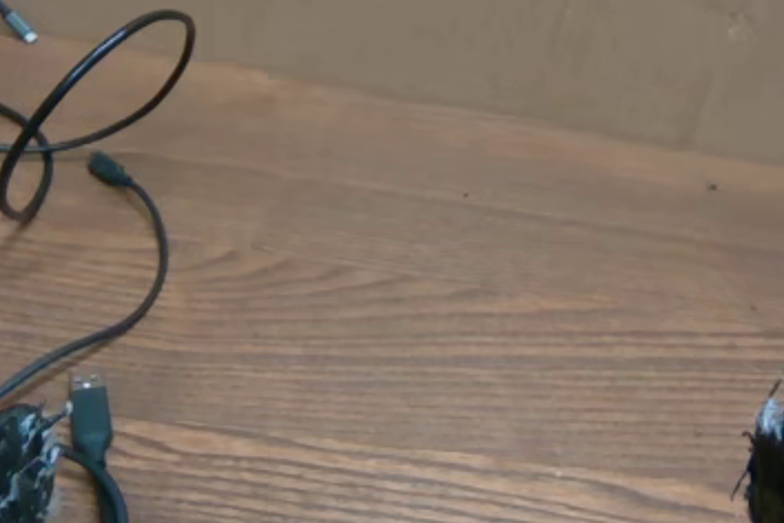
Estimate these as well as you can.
Along the approach axis, how far is the plug near (x=91, y=419) ahead of the jaws in millimetres? No need to be exact. Leave out the unit. 140
Looking down from my wrist, is the plug near (x=91, y=419) off to my left? True or false? True
